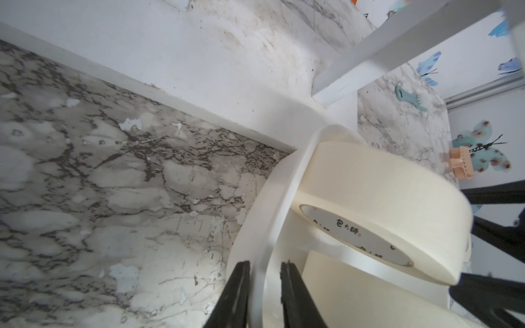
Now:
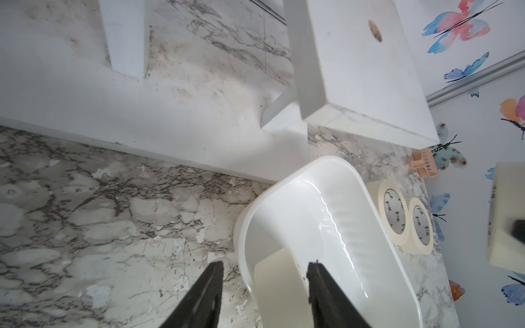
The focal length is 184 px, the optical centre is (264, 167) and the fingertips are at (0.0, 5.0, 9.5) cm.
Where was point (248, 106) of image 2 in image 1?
[299, 68]
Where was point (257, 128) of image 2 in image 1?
[307, 95]
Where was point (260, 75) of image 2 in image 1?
[312, 34]
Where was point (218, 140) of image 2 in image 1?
[266, 103]
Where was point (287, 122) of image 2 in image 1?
[341, 94]
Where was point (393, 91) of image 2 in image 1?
out of view
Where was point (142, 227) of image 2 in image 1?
[177, 198]
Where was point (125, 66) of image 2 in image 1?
out of view
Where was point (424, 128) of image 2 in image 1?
out of view
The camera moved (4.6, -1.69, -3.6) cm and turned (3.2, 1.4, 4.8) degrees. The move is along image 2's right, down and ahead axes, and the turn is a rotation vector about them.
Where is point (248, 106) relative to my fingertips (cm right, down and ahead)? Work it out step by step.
Match in image 1: (299, 68)
Lens distortion: small
With the camera's turn undone = (299, 68) rotated by (-3.2, -1.4, -4.8) degrees = (286, 79)
Parallax in x = 286 - 248 = 38 px
Pixels from centre = 286 - 264 = 22 px
Depth = (focal length * move right - pixels from centre * move ahead) / parallax = (184 * 4.6 - 22 * (-3.6)) / 38 = (846.4 - (-79.2)) / 38 = 925.6 / 38 = 24.4 cm
Right of the camera: about -2.1 cm
Down from the camera: about -7.5 cm
From the fingertips = (right, down, depth) - fingertips = (-2.1, -7.5, 24.4) - (0.0, 5.0, 9.5) = (-2.1, -12.5, 14.9) cm
Between the fingers? no
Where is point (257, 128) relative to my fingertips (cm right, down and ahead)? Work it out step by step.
Match in image 1: (307, 95)
Lens distortion: small
With the camera's turn undone = (307, 95) rotated by (-3.2, -1.4, -4.8) degrees = (296, 104)
Parallax in x = 296 - 257 = 39 px
Pixels from centre = 296 - 264 = 32 px
Depth = (focal length * move right - pixels from centre * move ahead) / parallax = (184 * 4.6 - 32 * (-3.6)) / 39 = (846.4 - (-115.2)) / 39 = 961.6 / 39 = 24.7 cm
Right of the camera: about -1.0 cm
Down from the camera: about -4.9 cm
From the fingertips = (right, down, depth) - fingertips = (-1.0, -4.9, 24.7) - (0.0, 5.0, 9.5) = (-1.0, -9.9, 15.2) cm
Between the fingers? no
